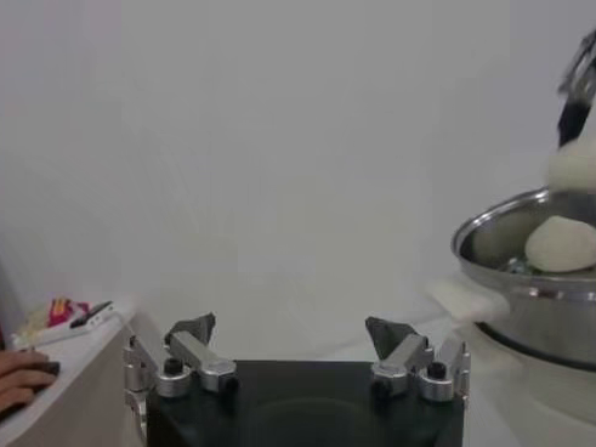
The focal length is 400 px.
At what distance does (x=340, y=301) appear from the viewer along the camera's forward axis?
72.3 cm

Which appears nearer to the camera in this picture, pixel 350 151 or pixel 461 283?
pixel 461 283

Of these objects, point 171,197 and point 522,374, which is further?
point 171,197

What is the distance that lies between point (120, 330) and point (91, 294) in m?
0.09

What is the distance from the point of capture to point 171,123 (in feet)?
2.17

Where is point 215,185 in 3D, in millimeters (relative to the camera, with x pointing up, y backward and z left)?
(66, -683, 143)

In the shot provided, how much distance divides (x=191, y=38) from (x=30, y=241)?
0.47 m

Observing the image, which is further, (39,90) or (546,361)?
(39,90)

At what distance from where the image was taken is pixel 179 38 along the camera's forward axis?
635 millimetres

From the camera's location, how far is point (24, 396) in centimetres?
42.7

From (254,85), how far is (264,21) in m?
0.10

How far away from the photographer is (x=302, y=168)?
0.68 meters

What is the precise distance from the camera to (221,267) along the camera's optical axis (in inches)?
28.11

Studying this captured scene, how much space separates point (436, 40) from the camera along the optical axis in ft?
2.08

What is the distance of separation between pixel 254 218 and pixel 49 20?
468 millimetres

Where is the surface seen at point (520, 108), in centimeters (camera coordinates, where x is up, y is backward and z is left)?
(18.4, -65.6, -35.6)

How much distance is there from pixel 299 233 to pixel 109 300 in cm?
37.8

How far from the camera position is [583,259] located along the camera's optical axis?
44.2 centimetres

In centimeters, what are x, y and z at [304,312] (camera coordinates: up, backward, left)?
(-16.2, -72.8, -1.0)

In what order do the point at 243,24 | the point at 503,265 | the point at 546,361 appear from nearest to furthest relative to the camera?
the point at 546,361 < the point at 503,265 < the point at 243,24

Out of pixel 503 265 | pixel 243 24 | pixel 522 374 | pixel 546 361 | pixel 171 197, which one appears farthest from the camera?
pixel 171 197

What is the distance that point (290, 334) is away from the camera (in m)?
0.74

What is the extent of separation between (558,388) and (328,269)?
413mm
